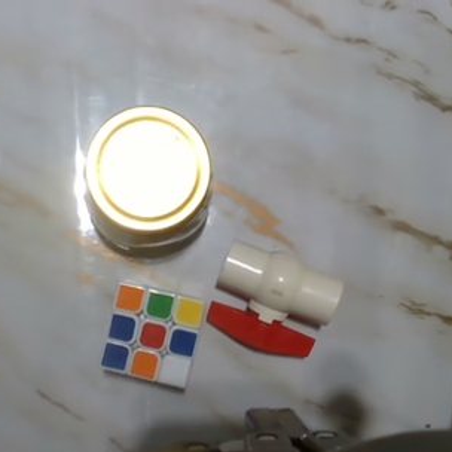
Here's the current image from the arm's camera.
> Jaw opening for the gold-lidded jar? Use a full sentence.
The gold-lidded jar is approximately 6.9 cm in width.
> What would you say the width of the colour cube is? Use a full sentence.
The breadth of the colour cube is about 5.2 cm.
